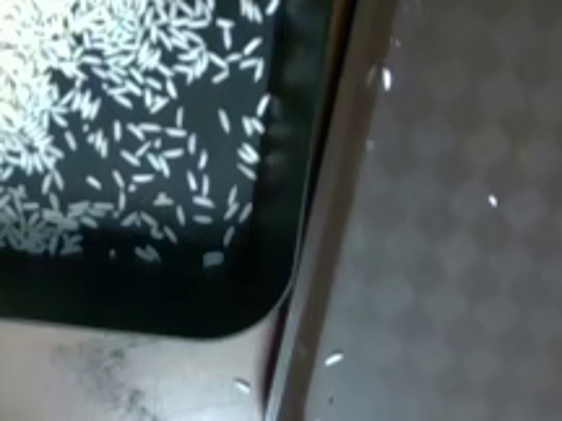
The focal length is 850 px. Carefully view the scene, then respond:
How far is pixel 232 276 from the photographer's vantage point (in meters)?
0.265

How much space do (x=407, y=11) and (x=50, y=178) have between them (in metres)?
0.120

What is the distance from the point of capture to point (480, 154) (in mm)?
271

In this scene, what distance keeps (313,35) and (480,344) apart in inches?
4.57

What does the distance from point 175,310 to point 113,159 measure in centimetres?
5.1

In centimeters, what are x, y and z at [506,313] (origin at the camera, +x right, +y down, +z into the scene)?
(7.3, 3.4, 28.4)

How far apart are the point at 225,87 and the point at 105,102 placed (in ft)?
0.121

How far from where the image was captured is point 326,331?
278 millimetres

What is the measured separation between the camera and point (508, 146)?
0.272 meters

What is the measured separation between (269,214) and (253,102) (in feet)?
0.114

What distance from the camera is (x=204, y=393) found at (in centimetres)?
28.2

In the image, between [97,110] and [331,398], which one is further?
[331,398]

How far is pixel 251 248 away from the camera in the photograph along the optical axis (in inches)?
10.51

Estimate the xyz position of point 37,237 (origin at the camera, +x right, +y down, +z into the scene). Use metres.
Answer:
(-0.077, 0.009, 0.261)

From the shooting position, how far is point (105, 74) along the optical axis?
0.252 meters

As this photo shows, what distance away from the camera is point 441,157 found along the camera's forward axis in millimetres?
270

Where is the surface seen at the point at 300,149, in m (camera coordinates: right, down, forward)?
(0.005, -0.019, 0.257)

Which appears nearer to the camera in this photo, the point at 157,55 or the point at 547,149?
the point at 157,55

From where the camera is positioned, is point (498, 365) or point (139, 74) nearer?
point (139, 74)

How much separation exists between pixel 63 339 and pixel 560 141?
171 millimetres

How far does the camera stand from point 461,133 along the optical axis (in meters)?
0.269
